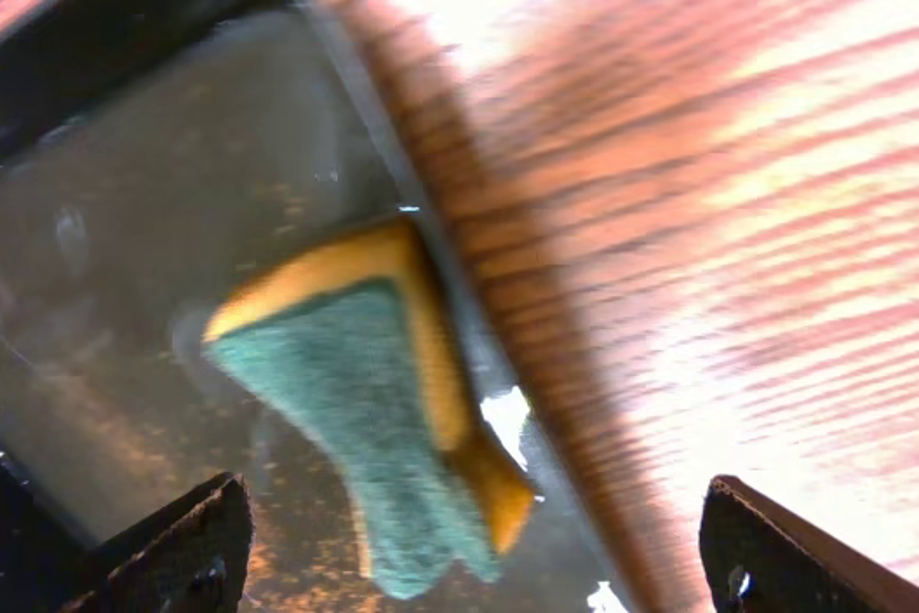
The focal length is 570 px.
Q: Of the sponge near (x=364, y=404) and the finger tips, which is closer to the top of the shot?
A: the sponge near (x=364, y=404)
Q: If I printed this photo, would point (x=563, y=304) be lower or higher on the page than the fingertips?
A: higher
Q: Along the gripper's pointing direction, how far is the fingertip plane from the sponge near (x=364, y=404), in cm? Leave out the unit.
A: 3.6
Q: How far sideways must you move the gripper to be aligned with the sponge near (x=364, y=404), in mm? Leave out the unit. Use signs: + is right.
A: -25
